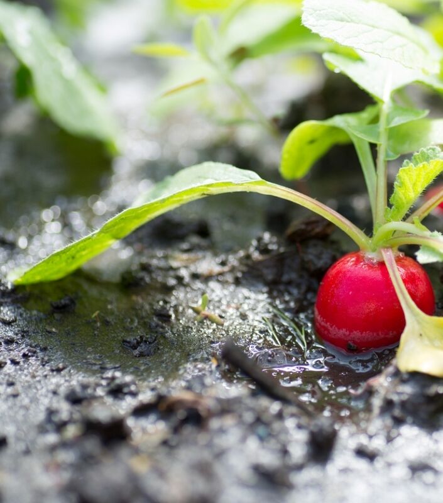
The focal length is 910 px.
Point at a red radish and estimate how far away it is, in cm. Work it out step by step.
Position in the image: (367, 302)
Edge pixels: (314, 322), (428, 278)
Size in pixels = √((428 - 314)² + (322 - 278)²) = 122 px
True size ≈ 2.8 cm
Depth = focal length × true size / size in pixels = 910 × 2.8 / 122 = 20.9 cm
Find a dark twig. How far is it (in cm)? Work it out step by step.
Position in the image: (261, 377)
Edge pixels: (223, 346), (313, 417)
Size in pixels = √((313 - 223)² + (417 - 346)²) = 115 px
True size ≈ 2.4 cm
Depth = focal length × true size / size in pixels = 910 × 2.4 / 115 = 19.0 cm
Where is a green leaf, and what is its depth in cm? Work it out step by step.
Position in the image: (167, 202)
Edge pixels: (9, 278), (323, 205)
Size in pixels = √((323 - 9)² + (278 - 205)²) = 322 px
True size ≈ 7.6 cm
Depth = focal length × true size / size in pixels = 910 × 7.6 / 322 = 21.5 cm
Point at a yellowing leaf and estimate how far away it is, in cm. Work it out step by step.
Position in the image: (161, 50)
Edge pixels: (133, 49), (188, 51)
Size in pixels = √((188 - 133)² + (51 - 49)²) = 55 px
True size ≈ 1.7 cm
Depth = focal length × true size / size in pixels = 910 × 1.7 / 55 = 28.1 cm
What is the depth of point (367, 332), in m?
0.206
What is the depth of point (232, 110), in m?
0.368
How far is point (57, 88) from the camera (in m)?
0.298
